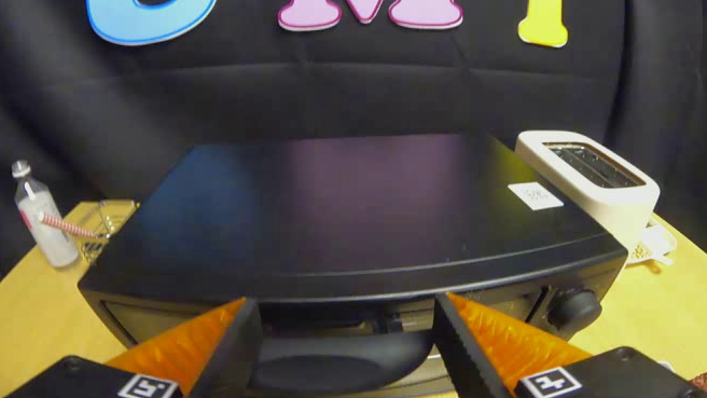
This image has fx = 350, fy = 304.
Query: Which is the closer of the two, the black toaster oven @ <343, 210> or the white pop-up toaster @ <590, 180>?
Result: black toaster oven
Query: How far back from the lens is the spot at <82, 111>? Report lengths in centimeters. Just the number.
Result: 51.0
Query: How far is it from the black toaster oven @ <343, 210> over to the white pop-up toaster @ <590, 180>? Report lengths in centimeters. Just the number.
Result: 27.3
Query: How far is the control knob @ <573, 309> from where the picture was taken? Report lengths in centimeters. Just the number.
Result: 17.4
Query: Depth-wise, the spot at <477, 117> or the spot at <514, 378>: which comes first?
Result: spot at <514, 378>
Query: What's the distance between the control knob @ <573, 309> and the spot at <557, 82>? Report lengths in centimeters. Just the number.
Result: 73.2
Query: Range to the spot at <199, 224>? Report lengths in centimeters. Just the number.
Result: 20.3
